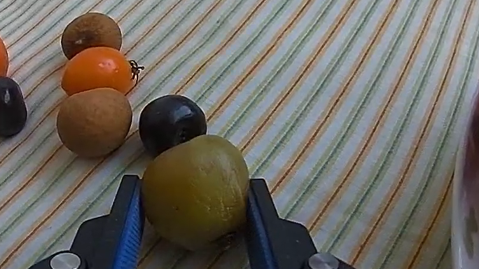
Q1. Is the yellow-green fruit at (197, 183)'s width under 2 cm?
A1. no

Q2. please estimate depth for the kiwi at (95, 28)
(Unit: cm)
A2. about 16.4 cm

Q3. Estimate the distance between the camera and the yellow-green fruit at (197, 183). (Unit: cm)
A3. about 10.3 cm

